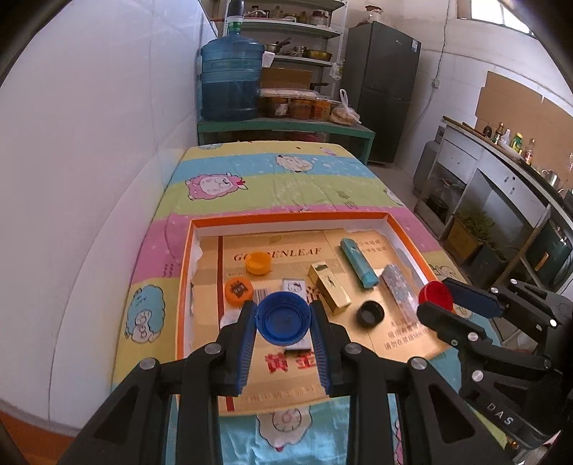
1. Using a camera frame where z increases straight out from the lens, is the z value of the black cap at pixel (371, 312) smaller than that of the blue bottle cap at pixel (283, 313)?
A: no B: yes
A: no
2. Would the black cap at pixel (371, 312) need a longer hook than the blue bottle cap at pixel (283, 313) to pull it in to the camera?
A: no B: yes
B: yes
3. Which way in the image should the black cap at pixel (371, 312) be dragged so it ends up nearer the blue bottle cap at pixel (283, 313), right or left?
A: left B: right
A: left
